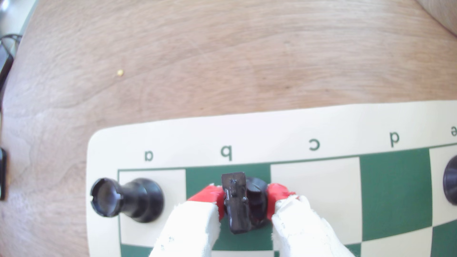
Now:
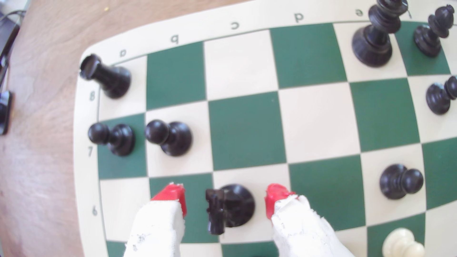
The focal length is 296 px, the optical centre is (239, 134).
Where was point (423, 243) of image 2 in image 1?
out of view
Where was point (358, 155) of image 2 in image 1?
out of view
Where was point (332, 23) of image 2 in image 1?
[428, 149]
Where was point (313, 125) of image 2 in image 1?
out of view
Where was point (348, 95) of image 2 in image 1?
[428, 243]
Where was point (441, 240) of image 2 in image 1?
out of view
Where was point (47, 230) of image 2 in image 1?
out of view
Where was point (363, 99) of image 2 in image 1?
[440, 244]
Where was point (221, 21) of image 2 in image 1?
[294, 134]
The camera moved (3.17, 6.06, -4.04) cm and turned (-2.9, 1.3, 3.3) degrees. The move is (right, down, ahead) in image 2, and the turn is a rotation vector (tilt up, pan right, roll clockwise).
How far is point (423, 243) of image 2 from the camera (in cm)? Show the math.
Match in image 1: out of view, so can't triangulate
Estimated depth ≈ 12.0 cm
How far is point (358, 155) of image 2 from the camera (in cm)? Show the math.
Match in image 1: out of view, so can't triangulate
Estimated depth ≈ 13.7 cm
